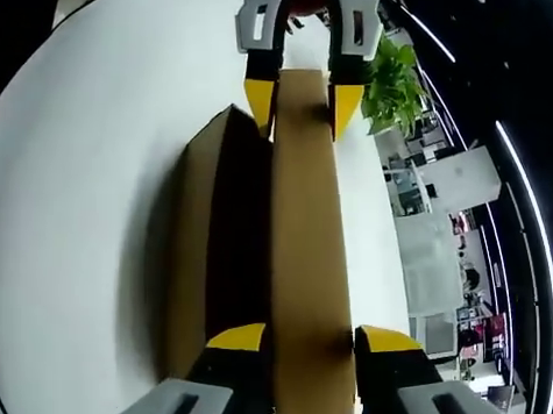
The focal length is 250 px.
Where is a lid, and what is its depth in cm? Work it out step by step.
Pixel: (310, 272)
Edges: (271, 268), (346, 265)
Size in the image = √((346 − 271)² + (268 − 265)²) = 75 px
True size ≈ 3.6 cm
Depth = focal length × true size / size in the image = 250 × 3.6 / 75 = 12.0 cm
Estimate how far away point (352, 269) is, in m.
0.56
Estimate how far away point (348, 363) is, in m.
0.10
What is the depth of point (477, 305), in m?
4.21
